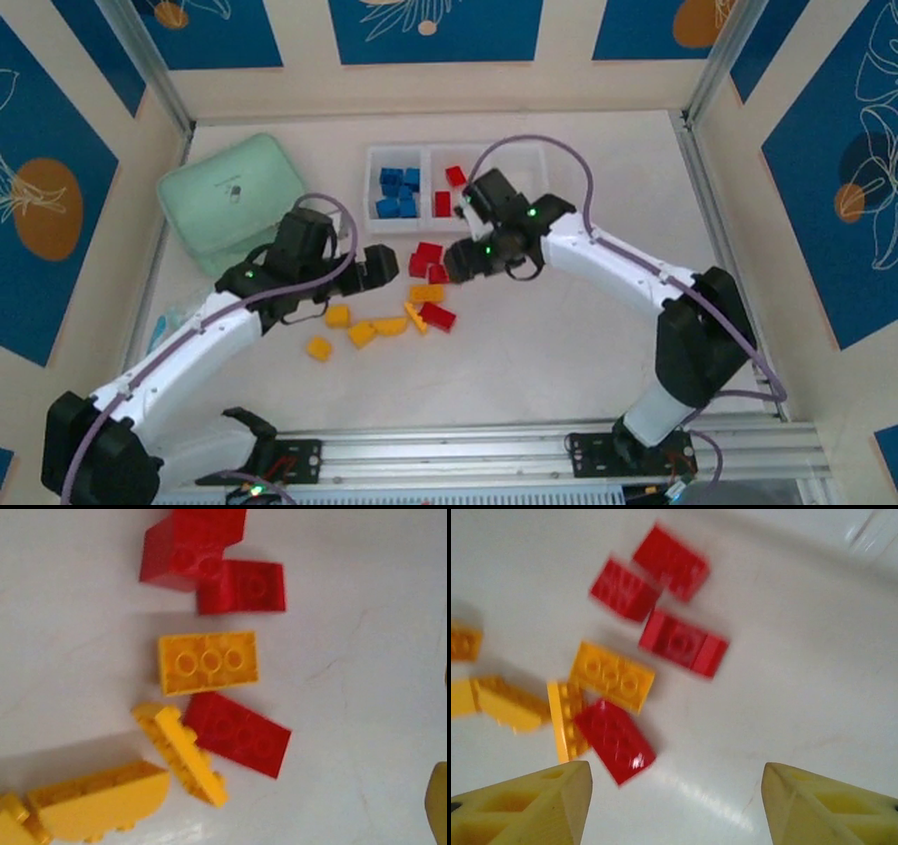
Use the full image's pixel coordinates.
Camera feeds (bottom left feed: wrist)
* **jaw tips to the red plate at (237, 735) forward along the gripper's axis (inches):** 5
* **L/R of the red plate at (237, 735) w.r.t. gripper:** right
